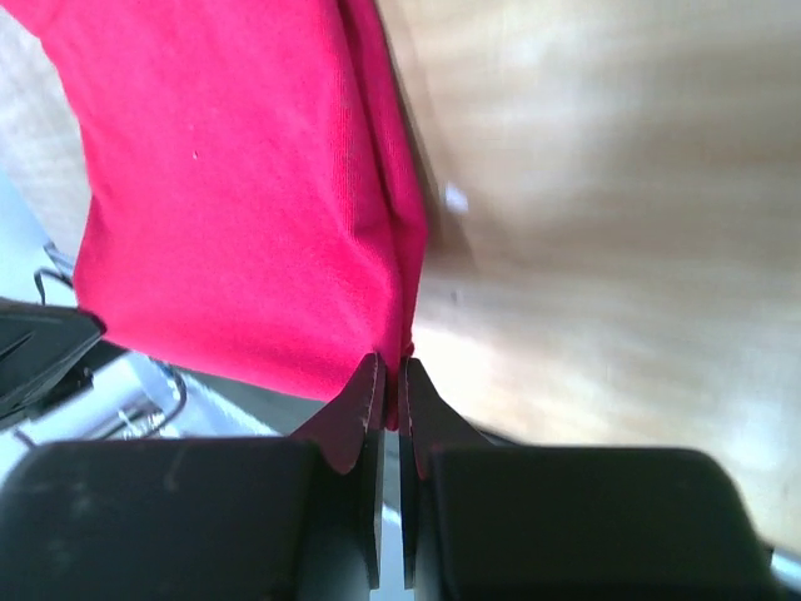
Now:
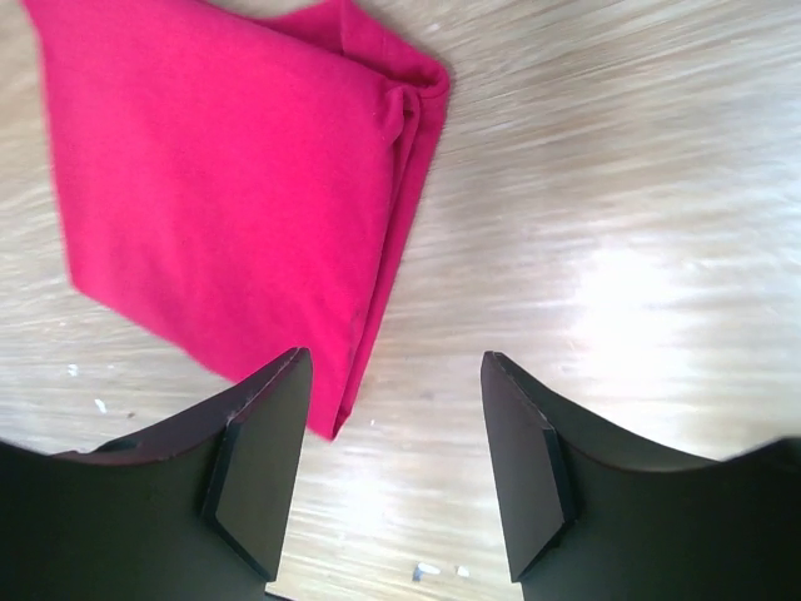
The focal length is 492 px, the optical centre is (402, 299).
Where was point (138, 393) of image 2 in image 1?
out of view
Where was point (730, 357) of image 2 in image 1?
out of view
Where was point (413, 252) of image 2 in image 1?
out of view
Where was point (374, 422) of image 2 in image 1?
out of view
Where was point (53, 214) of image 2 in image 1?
out of view
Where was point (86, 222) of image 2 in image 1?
out of view
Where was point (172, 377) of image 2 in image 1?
out of view
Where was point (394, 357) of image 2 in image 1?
out of view
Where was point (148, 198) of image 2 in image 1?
out of view
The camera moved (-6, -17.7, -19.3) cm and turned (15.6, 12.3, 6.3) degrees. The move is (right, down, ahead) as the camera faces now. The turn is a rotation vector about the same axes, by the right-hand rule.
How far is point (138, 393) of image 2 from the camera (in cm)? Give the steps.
Same point in image 1: out of view, so can't triangulate
Depth by eye ≈ 42.9 cm
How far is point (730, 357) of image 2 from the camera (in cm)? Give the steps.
Same point in image 1: out of view, so can't triangulate
Depth by eye ≈ 19.6 cm
